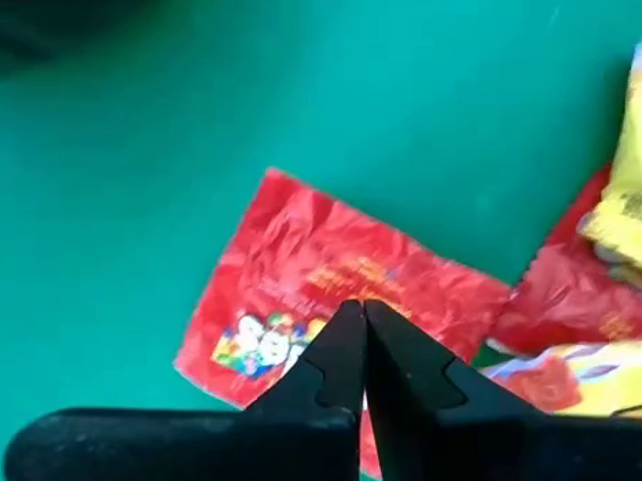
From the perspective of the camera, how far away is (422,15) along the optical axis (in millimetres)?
142

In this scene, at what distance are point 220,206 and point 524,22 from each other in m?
0.11

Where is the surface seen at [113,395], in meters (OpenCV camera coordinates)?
(-0.074, 0.055, 0.154)

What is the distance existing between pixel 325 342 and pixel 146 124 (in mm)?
107

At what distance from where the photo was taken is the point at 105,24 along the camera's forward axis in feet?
0.48

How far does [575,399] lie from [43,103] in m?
0.19

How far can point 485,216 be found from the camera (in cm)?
14.4

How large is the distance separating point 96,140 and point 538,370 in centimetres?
15.9

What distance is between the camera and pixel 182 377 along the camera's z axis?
15.2 centimetres

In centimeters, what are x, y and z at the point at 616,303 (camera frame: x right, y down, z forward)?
(8.9, 1.9, 13.6)

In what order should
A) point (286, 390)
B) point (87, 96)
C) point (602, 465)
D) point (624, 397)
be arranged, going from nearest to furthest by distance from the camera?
point (602, 465) → point (286, 390) → point (624, 397) → point (87, 96)

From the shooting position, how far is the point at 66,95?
0.15m

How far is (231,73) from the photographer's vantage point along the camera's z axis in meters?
0.14

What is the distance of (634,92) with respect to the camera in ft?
0.42

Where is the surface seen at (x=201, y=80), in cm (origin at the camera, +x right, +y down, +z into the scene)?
(-4.0, -5.3, 14.6)

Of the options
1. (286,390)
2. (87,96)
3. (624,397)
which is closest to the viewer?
(286,390)

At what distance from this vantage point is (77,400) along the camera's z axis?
0.15 m

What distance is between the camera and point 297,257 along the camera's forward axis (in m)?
0.14

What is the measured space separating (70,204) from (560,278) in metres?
0.16

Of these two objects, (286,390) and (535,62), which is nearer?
(286,390)

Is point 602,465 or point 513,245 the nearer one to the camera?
point 602,465

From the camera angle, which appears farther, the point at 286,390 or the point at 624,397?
the point at 624,397
